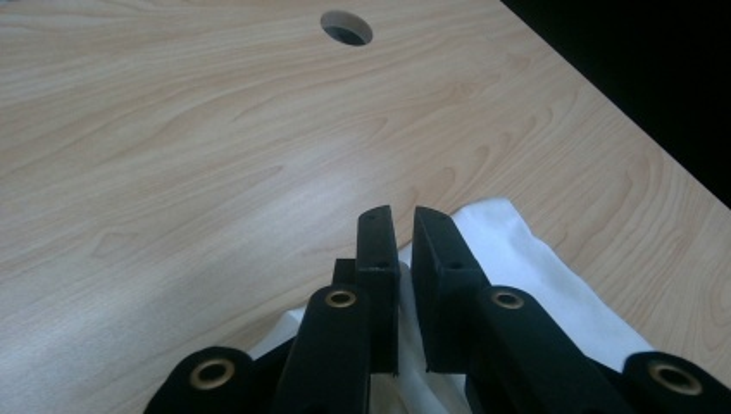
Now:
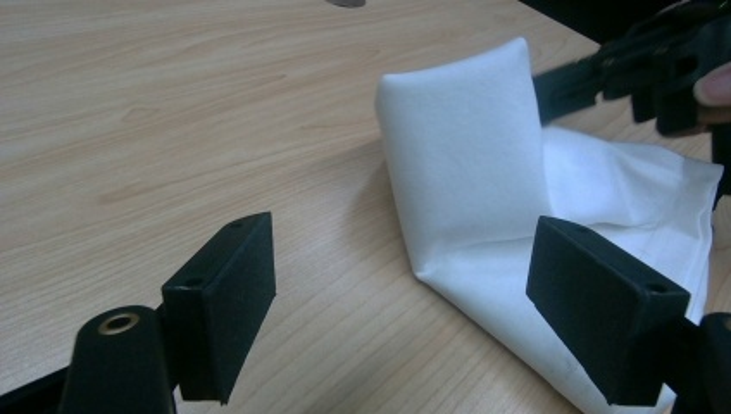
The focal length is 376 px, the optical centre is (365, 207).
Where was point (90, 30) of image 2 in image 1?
[42, 95]
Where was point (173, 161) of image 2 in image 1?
[158, 320]
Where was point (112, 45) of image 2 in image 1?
[73, 123]
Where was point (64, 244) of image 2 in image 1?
out of view
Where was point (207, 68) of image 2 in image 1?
[192, 158]
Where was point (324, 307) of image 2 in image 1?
out of view
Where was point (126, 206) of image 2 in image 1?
[106, 399]
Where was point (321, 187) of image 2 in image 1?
hidden
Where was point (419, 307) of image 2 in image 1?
out of view
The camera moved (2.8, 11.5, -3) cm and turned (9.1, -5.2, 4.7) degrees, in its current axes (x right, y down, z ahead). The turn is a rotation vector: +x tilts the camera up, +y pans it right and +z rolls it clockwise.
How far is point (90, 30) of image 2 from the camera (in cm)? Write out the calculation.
In image 1: (42, 95)
Lens distortion: small
With the camera's turn undone = (42, 95) rotated by (-9.1, 5.2, -4.7) degrees = (100, 186)
Disparity in y = 186 − 30 = 156 px
Pixels from centre = 186 − 207 = -21 px
Depth = (focal length × move down − pixels from centre × move ahead) / disparity = (376 × 11.5 − (-21) × (-3)) / 156 = (4324 − 63) / 156 = 4261 / 156 = 27.3 cm
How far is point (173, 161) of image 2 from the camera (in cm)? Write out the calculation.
In image 1: (158, 320)
Lens distortion: small
With the camera's turn undone = (158, 320) rotated by (-9.1, 5.2, -4.7) degrees = (201, 398)
Disparity in y = 398 − 161 = 237 px
Pixels from centre = 398 − 207 = 191 px
Depth = (focal length × move down − pixels from centre × move ahead) / disparity = (376 × 11.5 − 191 × (-3)) / 237 = (4324 − (-573)) / 237 = 4897 / 237 = 20.7 cm
